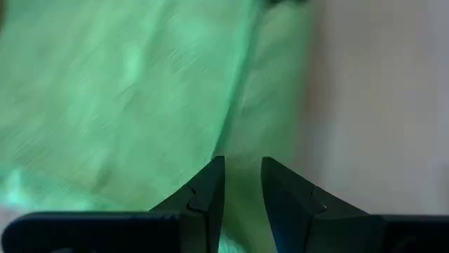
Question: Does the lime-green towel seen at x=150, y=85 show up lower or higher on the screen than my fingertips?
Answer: The lime-green towel seen at x=150, y=85 is higher in the camera image.

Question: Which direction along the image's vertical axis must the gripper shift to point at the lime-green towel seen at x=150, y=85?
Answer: In the wrist camera frame, the gripper points at the lime-green towel seen at x=150, y=85 by going up.

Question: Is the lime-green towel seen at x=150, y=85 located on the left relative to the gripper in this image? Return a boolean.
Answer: True

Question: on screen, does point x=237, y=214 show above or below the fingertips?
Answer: Point x=237, y=214 appears below the fingertips in the image.

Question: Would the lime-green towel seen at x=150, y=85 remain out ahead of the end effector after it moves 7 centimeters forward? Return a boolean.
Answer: False

